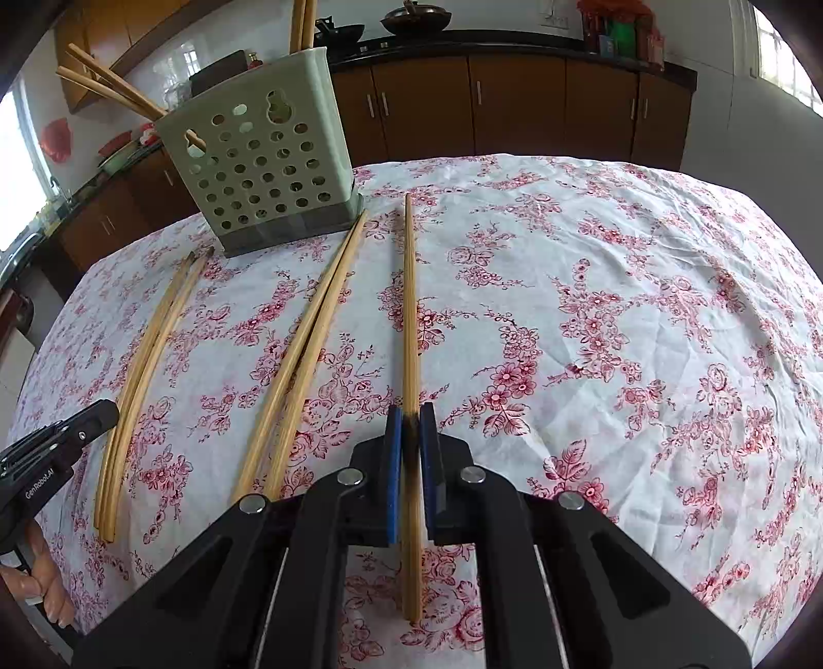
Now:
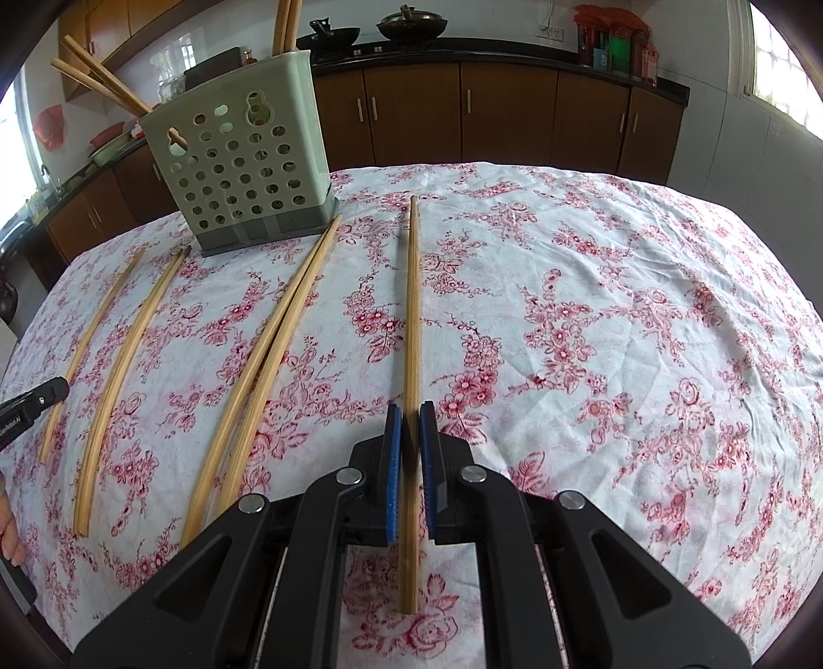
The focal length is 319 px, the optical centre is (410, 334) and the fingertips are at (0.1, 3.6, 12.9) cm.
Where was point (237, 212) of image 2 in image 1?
[261, 212]
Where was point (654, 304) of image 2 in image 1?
[680, 291]
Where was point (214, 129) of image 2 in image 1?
[233, 129]
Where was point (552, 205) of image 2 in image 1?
[575, 195]
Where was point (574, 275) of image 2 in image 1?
[602, 264]
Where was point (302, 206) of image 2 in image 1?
[327, 203]
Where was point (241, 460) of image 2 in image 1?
[281, 460]
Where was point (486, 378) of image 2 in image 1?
[526, 369]
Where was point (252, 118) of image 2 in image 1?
[272, 116]
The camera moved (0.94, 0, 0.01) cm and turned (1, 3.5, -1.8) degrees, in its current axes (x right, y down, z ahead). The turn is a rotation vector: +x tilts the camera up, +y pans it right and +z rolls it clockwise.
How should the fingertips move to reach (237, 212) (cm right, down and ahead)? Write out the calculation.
In image 1: (261, 212)
Lens distortion: too large to triangulate
Estimated depth ≈ 21.2 cm
Right of the camera ≈ -13.7 cm
Down from the camera ≈ -9.6 cm
Offset = (right, down, depth) - fingertips = (-13.7, -9.6, 21.2) - (0.1, 3.6, 12.9) = (-13.8, -13.2, 8.3) cm
Between the fingers? no
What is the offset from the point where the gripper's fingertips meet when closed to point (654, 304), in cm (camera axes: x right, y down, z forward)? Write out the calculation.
In image 1: (680, 291)
Lens distortion: too large to triangulate
Estimated depth ≈ 16.3 cm
Right of the camera ≈ 16.0 cm
Down from the camera ≈ -2.0 cm
Offset = (right, down, depth) - fingertips = (16.0, -2.0, 16.3) - (0.1, 3.6, 12.9) = (15.9, -5.6, 3.4) cm
Between the fingers? no
